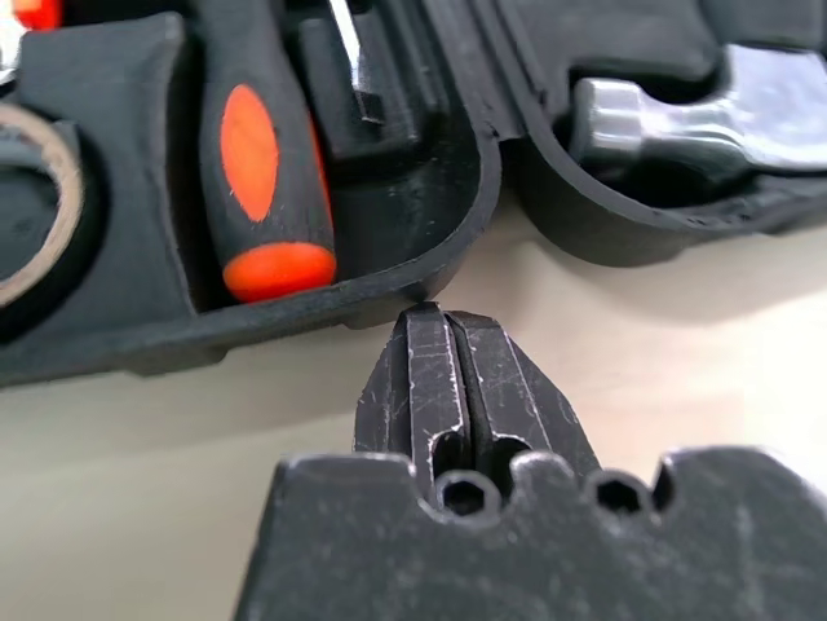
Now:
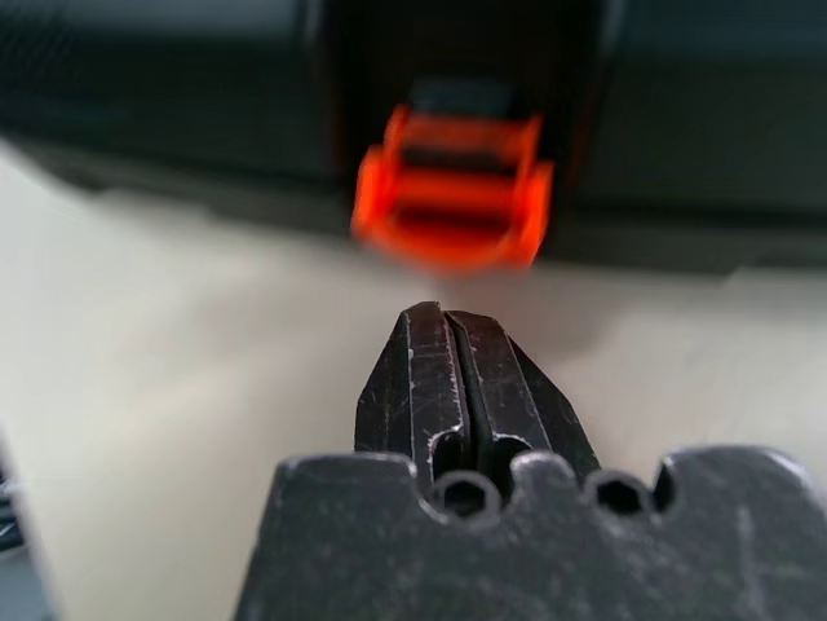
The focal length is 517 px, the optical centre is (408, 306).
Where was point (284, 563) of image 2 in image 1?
on the gripper
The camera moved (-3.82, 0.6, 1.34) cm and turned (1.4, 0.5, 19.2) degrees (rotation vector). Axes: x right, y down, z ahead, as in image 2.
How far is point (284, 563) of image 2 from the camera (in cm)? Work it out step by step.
Same point in image 1: it moves with the camera, so can't triangulate
Depth ≈ 4.7 cm
